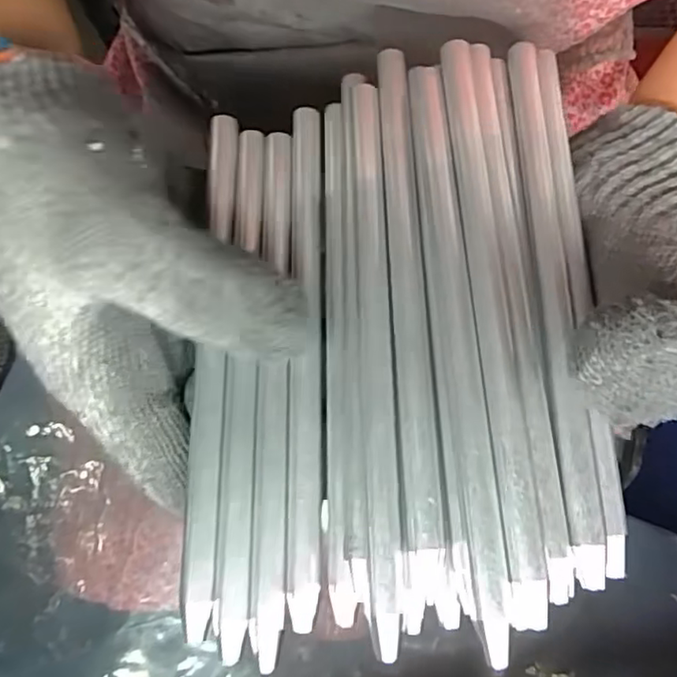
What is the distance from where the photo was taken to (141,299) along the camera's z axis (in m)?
0.16

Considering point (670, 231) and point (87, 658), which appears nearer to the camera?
point (670, 231)

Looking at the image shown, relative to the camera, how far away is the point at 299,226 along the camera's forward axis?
187mm

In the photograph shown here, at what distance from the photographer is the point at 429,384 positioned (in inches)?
5.97

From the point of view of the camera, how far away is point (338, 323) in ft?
0.57

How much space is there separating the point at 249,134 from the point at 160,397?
0.288ft

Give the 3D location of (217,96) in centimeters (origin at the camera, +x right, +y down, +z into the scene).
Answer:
(-5.9, -12.2, 31.2)

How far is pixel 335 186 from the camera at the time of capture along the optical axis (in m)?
0.19

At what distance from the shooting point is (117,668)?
28.3 centimetres

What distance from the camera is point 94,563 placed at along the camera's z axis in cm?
30.4

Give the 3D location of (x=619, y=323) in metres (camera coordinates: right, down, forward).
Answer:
(0.053, -0.003, 0.109)

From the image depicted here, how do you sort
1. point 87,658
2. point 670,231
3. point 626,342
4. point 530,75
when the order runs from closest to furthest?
1. point 626,342
2. point 670,231
3. point 530,75
4. point 87,658

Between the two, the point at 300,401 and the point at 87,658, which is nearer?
the point at 300,401

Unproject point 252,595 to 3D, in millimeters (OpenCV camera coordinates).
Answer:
(-20, 64, 160)

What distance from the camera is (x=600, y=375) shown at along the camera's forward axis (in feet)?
0.36

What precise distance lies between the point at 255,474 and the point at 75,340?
0.194 ft

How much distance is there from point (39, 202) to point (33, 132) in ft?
0.08

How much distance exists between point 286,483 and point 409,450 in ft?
0.12

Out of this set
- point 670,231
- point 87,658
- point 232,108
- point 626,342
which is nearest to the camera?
point 626,342

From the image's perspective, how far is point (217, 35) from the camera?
0.28 m

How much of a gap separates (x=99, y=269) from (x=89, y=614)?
0.671 ft

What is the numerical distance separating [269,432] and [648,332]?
0.10 meters

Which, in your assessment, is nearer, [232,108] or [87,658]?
[87,658]
